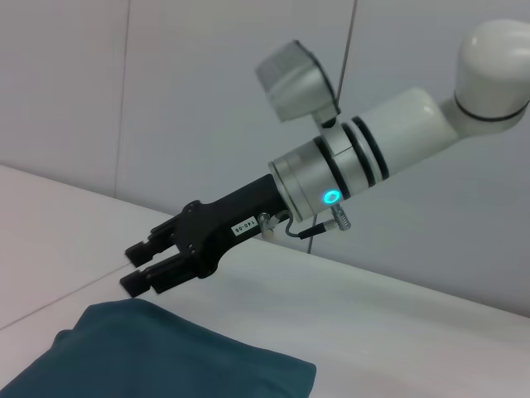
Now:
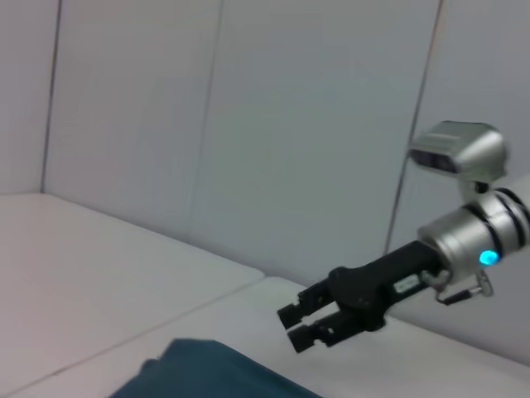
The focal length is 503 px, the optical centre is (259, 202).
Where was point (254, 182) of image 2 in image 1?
[183, 130]
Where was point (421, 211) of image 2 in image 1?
hidden
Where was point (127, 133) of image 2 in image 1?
[38, 81]
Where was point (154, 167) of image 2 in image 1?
[72, 118]
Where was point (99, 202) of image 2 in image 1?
[15, 159]
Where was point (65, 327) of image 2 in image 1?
out of view
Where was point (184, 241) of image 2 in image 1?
[112, 196]
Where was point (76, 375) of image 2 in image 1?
out of view
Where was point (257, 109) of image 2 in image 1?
[180, 50]
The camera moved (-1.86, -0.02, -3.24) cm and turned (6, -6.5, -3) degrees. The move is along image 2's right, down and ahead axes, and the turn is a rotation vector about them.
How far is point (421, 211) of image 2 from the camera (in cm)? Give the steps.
In image 1: hidden, so can't triangulate
Depth by eye: about 81.3 cm
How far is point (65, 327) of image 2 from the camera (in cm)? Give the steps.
In image 1: out of view, so can't triangulate
Depth by eye: about 58.7 cm
